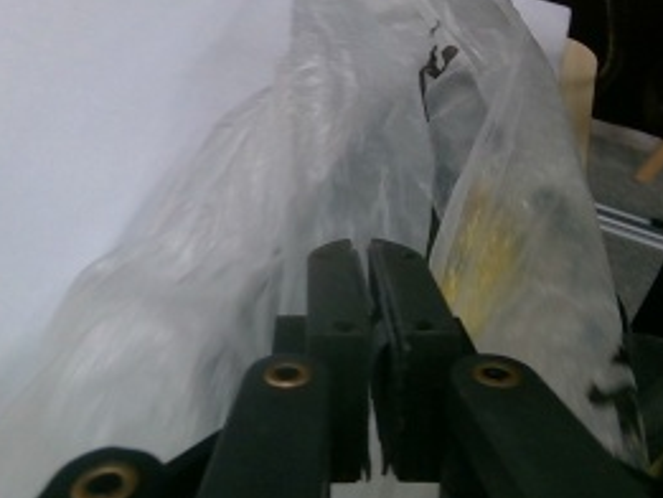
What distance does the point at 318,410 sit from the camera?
65 mm

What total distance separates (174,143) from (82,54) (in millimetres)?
94

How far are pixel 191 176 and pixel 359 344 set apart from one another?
0.690ft

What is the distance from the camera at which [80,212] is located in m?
0.25

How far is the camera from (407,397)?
76 millimetres

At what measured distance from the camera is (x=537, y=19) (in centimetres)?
43.7

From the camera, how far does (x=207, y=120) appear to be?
301mm

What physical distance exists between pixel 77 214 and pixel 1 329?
6.3 cm

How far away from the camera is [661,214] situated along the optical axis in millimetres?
1356

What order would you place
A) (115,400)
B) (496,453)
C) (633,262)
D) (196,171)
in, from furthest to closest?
(633,262), (196,171), (115,400), (496,453)

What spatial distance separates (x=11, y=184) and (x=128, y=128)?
65 millimetres

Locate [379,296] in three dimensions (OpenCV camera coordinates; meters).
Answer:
(0.008, 0.008, 0.092)

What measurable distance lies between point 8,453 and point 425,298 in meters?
0.16

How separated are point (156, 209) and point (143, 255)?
32 millimetres

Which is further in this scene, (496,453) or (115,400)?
(115,400)

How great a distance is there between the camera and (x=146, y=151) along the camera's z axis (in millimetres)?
278

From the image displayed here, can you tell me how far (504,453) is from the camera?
5.6 centimetres

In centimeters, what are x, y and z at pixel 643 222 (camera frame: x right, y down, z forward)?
(73.6, -6.3, 132.7)

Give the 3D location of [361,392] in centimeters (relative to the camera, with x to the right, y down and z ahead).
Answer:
(0.4, 2.0, 7.8)

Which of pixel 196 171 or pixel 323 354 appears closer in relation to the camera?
pixel 323 354

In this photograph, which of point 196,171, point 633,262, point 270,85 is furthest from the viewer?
point 633,262

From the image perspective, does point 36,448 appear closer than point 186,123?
Yes

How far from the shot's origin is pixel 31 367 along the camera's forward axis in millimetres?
198
